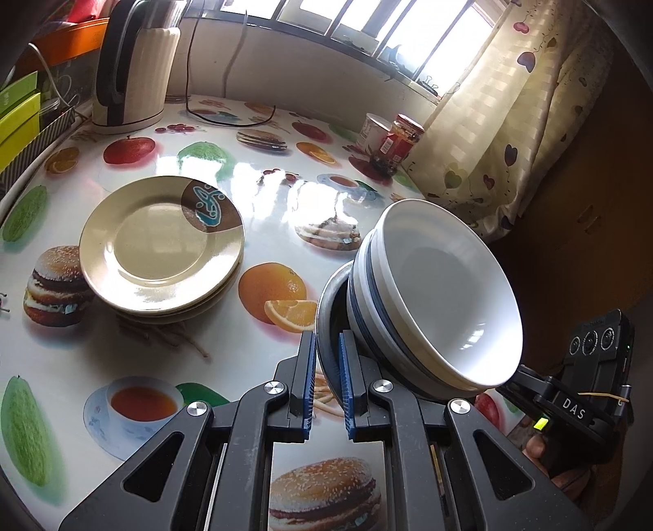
[request] Find the distance between the table located at (261, 196) and the grey metal dish located at (326, 310). Use cm. Round it. Answer in a sentence.
[reply] The vector from the table located at (261, 196) to the grey metal dish located at (326, 310) has a length of 21 cm.
[request] Need depth of the table located at (261, 196) from the camera. Use cm. Round it. Answer in a sentence.
[reply] The estimated depth of the table located at (261, 196) from the camera is 29 cm.
[request] For my depth test, please say which of the spot at pixel (376, 145) and the spot at pixel (466, 188) is the farther object. Answer in a sentence.
[reply] Out of the spot at pixel (376, 145) and the spot at pixel (466, 188), the one further from the camera is the spot at pixel (466, 188).
[request] In terms of distance to the camera, which is greater: the spot at pixel (469, 355) or the spot at pixel (178, 256)? Answer in a sentence.
[reply] As for the spot at pixel (469, 355) and the spot at pixel (178, 256), the farther away is the spot at pixel (178, 256).
[request] How much farther from the camera is the spot at pixel (316, 400) than the grey metal dish located at (326, 310)? Use cm. Round it. Answer in a sentence.
[reply] The spot at pixel (316, 400) is more remote from the camera than the grey metal dish located at (326, 310) by 5 cm.
[request] distance from camera to the spot at pixel (134, 304)? Use cm. Round it. Answer in a sentence.
[reply] The spot at pixel (134, 304) has a depth from the camera of 13 cm.
[request] Length of the straight line joining the spot at pixel (466, 188) and the spot at pixel (178, 256)? Use cm. Round it. Answer in a sentence.
[reply] The 3D distance between the spot at pixel (466, 188) and the spot at pixel (178, 256) comes to 71 cm.
